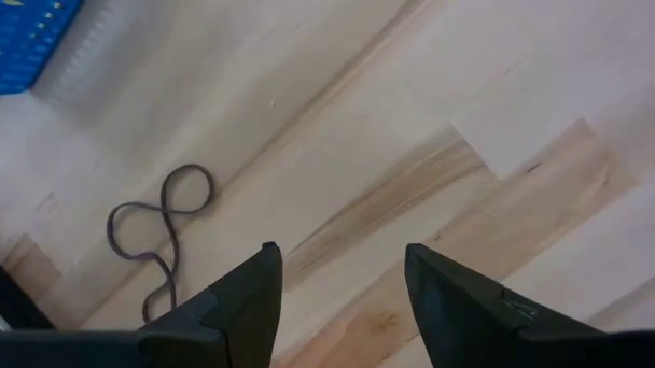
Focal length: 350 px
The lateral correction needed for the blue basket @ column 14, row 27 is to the left.
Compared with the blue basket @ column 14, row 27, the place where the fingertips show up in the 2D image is lower.
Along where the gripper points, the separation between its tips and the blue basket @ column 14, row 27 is 4.0 in.
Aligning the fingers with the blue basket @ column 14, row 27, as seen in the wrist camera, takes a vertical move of 3.0 in up.
